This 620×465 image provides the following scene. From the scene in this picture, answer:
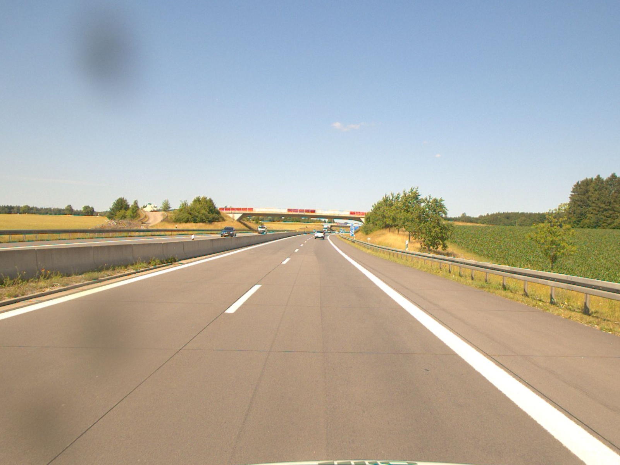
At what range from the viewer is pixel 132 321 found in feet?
34.0

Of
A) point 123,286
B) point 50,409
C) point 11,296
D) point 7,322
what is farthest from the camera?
point 123,286

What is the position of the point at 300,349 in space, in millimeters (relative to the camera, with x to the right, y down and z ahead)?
(-125, 1445, 8147)

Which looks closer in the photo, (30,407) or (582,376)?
(30,407)

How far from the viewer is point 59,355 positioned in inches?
299

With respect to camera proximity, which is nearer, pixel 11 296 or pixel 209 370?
pixel 209 370

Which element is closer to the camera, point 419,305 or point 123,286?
point 419,305

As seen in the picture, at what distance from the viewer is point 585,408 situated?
18.2 ft

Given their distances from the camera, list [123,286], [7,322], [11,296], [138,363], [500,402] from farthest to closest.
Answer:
1. [123,286]
2. [11,296]
3. [7,322]
4. [138,363]
5. [500,402]

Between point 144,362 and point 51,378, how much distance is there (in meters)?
1.12

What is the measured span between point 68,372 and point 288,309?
6.17m

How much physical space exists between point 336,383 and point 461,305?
773 cm

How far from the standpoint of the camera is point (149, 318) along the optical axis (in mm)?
10640

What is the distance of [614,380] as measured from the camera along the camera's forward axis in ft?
21.6

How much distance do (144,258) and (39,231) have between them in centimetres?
2342

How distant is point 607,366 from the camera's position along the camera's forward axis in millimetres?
7309

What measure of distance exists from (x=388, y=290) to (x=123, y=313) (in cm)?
805

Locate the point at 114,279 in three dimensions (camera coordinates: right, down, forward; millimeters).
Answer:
(-5773, 1320, 18793)

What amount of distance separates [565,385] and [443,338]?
112 inches

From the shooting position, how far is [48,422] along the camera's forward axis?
197 inches

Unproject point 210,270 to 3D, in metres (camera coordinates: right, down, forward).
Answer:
(-3.58, 1.30, 22.63)

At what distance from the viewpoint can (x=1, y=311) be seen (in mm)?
11615

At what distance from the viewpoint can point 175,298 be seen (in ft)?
44.7
